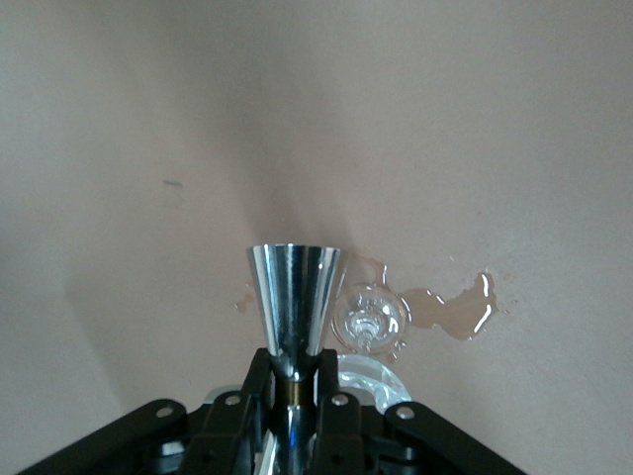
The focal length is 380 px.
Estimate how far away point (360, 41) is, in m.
0.29
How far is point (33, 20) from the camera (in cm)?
34.0
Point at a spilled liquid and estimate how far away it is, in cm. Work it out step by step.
Location: (457, 313)
Opposite edges: (414, 320), (496, 300)
Apparent span = √((496 - 414)² + (320 - 300)²) = 84 px
True span ≈ 7.1 cm
Distance = focal length · true span / apparent span = 380 · 7.1 / 84 = 32.1 cm
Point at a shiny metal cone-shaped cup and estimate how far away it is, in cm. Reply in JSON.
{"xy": [296, 297], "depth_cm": 13.5}
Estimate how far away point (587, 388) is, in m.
0.33
